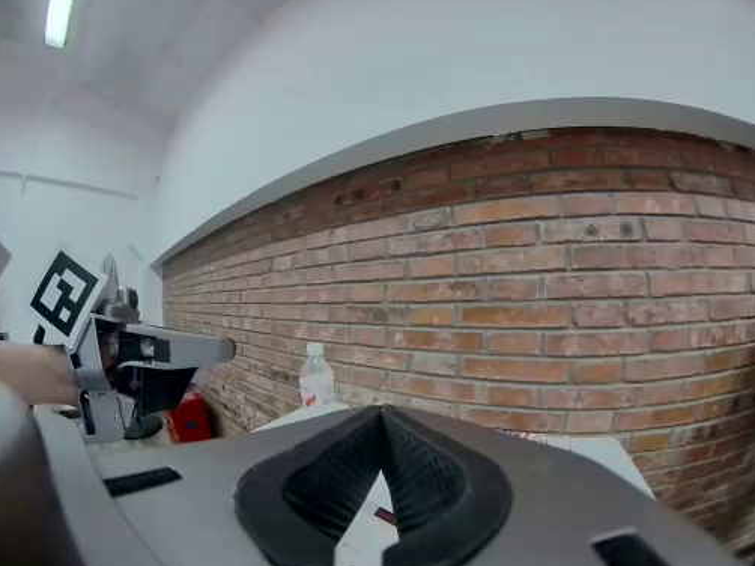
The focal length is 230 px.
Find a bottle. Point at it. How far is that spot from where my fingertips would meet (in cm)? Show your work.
Where the fingertips would meet: at (367, 401), depth ≈ 10.7 cm
Bottle: at (316, 381), depth ≈ 41.5 cm
Forward = object depth − fingertip depth = 41.5 − 10.7 = 30.8 cm
Right of the fingertips ≈ -12.0 cm
Down from the fingertips ≈ 11.6 cm
Total distance = √(forward² + right² + down²) = √(30.8² + (-12.0)² + 11.6²) = 35.0 cm
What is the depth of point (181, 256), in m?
1.41
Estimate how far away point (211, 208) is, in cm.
80.8
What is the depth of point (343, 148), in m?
0.49
